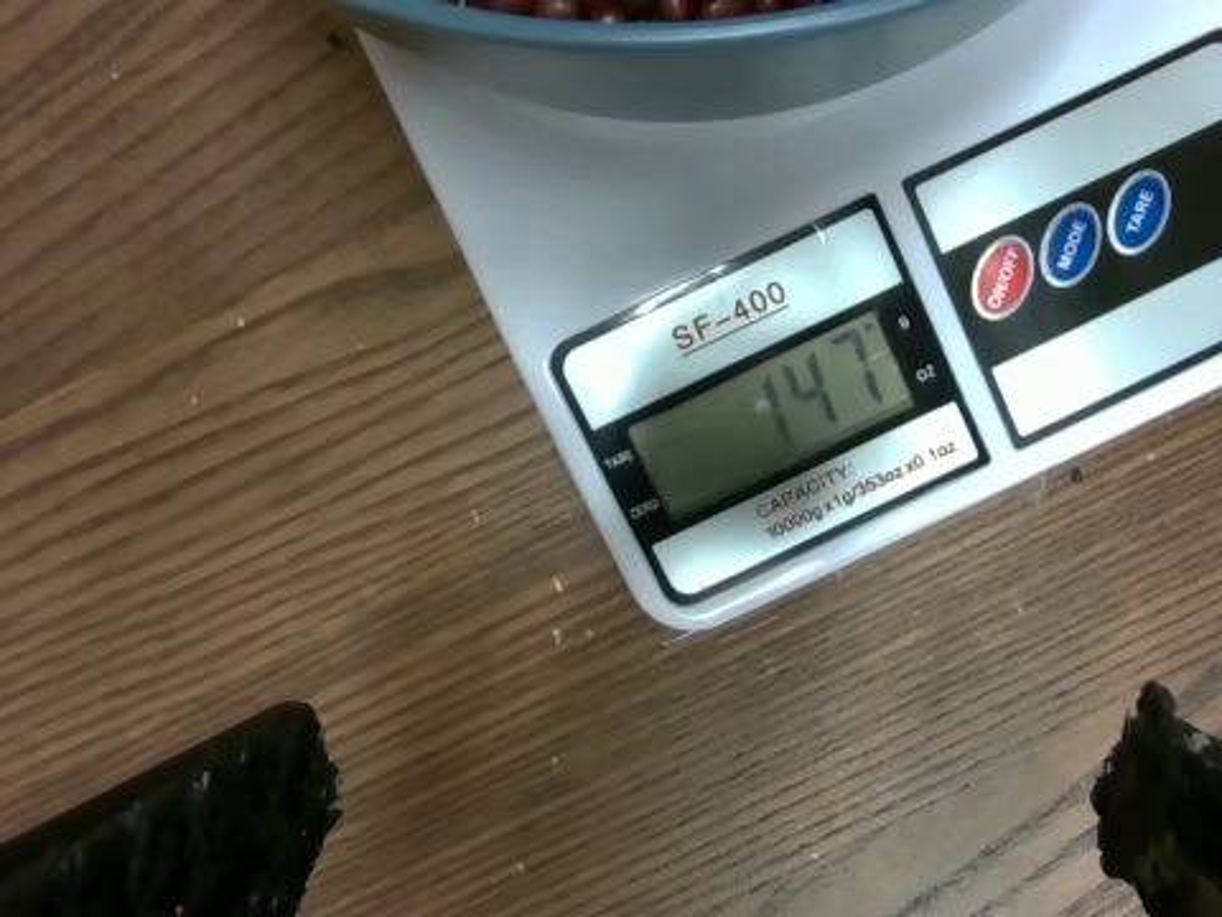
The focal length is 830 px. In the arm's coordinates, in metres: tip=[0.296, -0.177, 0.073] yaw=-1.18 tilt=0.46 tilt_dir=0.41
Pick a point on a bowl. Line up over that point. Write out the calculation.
Bowl: at (505, 52)
Spot straight below the gripper: (735, 622)
Offset right in the picture ≈ -0.021 m
Offset up in the picture ≈ 0.072 m
Picture right, in the arm's axes = (cos(yaw), sin(yaw)) = (cos(-1.18), sin(-1.18)) = (0.381, -0.925)
Picture up, in the arm's axes = (-sin(yaw), cos(yaw)) = (0.925, 0.381)
Move = offset right × picture right + offset up × picture up = -0.021 × (0.381, -0.925) + 0.072 × (0.925, 0.381) = (0.059, 0.047) m
Goal = tip + move = (0.296, -0.177) + (0.059, 0.047) = (0.355, -0.130) m
Length of the move = √(0.059² + 0.047²) = 0.075 m
Lined up before moving (within 0.02 m)? 0.075 ≥ 0.02, so no
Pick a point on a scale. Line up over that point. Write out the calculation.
Scale: at (854, 301)
Spot straight below the gripper: (735, 622)
Offset right in the picture ≈ 0.022 m
Offset up in the picture ≈ 0.064 m
Picture right, in the arm's axes = (cos(yaw), sin(yaw)) = (cos(-1.18), sin(-1.18)) = (0.381, -0.925)
Picture up, in the arm's axes = (-sin(yaw), cos(yaw)) = (0.925, 0.381)
Move = offset right × picture right + offset up × picture up = 0.022 × (0.381, -0.925) + 0.064 × (0.925, 0.381) = (0.068, 0.004) m
Goal = tip + move = (0.296, -0.177) + (0.068, 0.004) = (0.364, -0.173) m
Length of the move = √(0.068² + 0.004²) = 0.068 m
Lined up before moving (within 0.02 m)? 0.068 ≥ 0.02, so no
